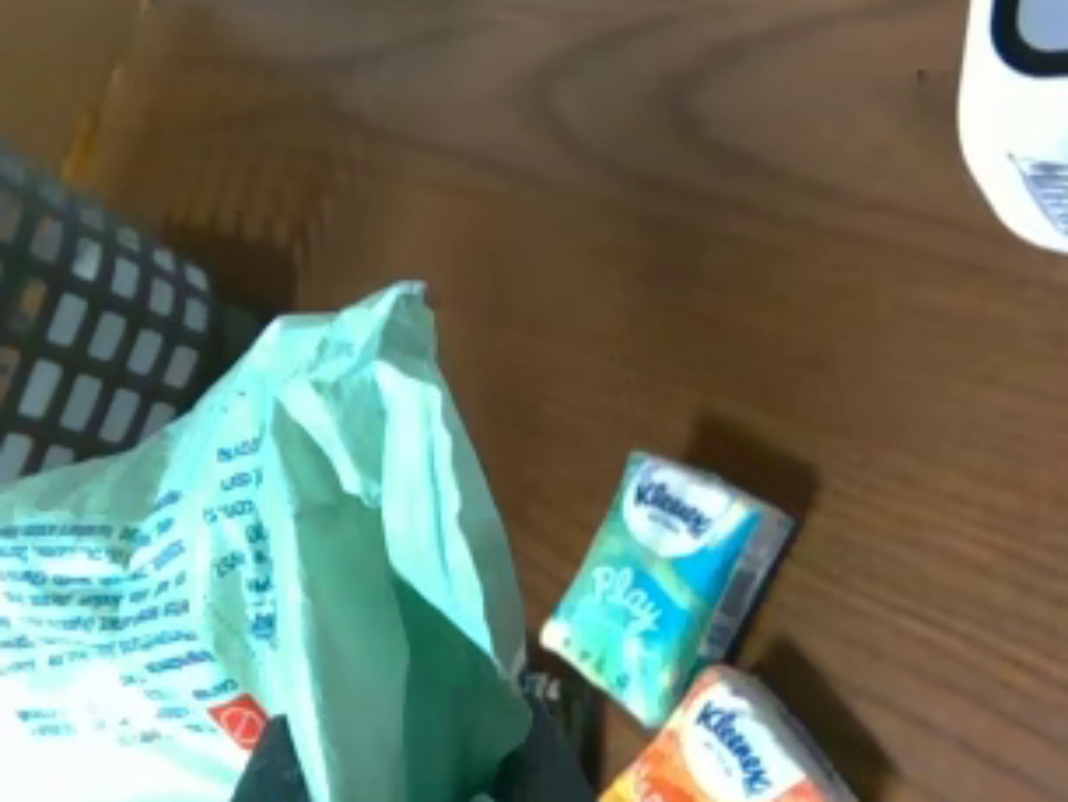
How big is the teal packet along its longest side? Answer in a sentence.
The actual length of the teal packet is close to 7.3 cm.
What's the depth to the teal packet? Answer in a sentence.
The depth at the teal packet is 34.9 cm.
To grasp the teal packet, what opening width is needed? Answer in a sentence.
The teal packet is roughly 5.0 cm across.
